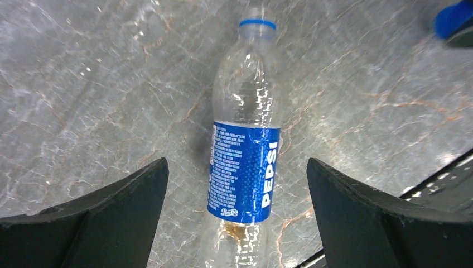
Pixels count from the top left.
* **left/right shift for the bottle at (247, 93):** 0.8 cm to the right
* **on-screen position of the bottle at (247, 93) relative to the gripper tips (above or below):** above
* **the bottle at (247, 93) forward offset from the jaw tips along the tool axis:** 6.2 cm
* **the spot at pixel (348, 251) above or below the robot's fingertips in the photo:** below
